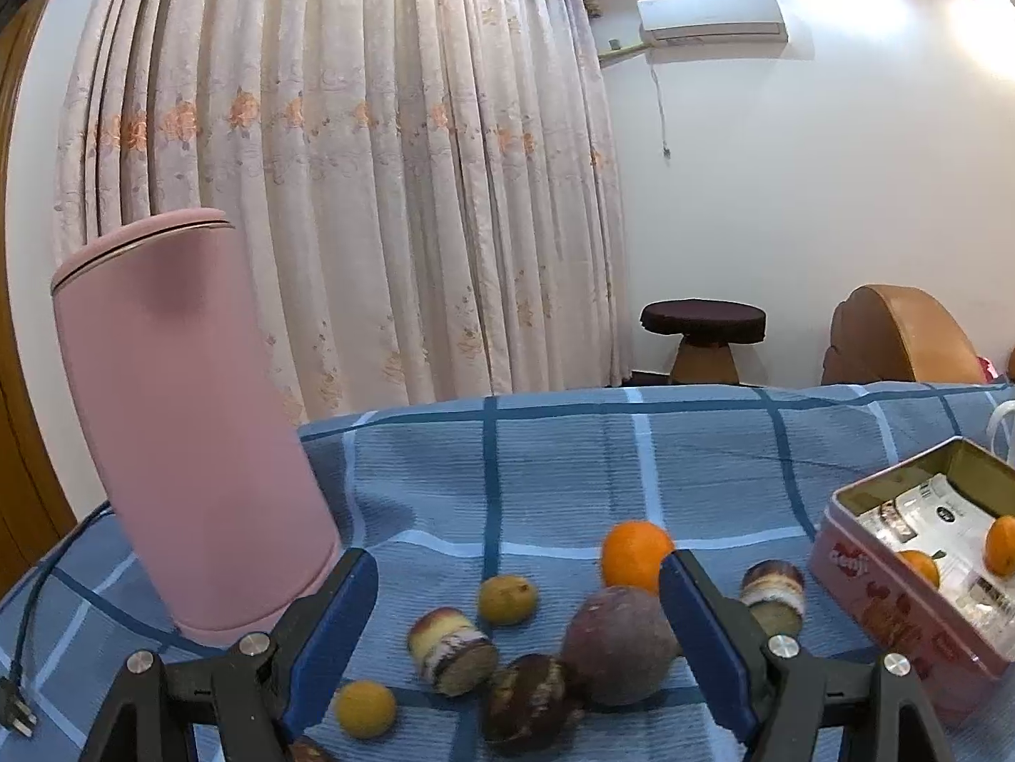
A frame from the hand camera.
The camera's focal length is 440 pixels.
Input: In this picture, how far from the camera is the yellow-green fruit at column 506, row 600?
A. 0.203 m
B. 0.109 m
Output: A.
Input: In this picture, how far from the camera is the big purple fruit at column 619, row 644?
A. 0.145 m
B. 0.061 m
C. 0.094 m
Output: A.
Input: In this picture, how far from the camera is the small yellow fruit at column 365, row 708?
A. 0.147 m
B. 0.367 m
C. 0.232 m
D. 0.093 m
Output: A.
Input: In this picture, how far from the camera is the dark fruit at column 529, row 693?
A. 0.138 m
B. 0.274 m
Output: A.
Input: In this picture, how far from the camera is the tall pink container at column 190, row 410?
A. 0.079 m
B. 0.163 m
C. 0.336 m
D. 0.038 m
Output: B.
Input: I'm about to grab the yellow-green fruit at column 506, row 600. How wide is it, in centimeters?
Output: 3.0 cm
